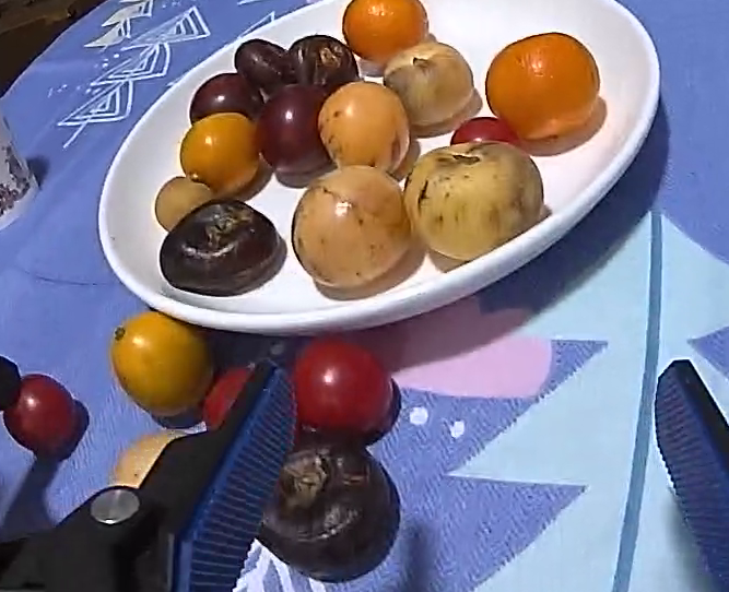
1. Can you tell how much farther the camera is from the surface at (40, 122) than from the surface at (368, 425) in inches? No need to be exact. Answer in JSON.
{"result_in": 11}
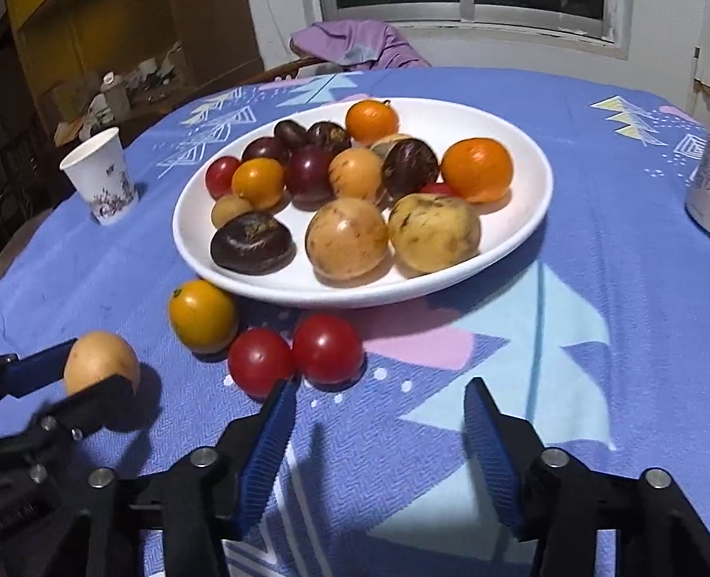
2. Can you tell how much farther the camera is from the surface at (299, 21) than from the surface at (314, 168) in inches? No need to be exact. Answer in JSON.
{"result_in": 35}
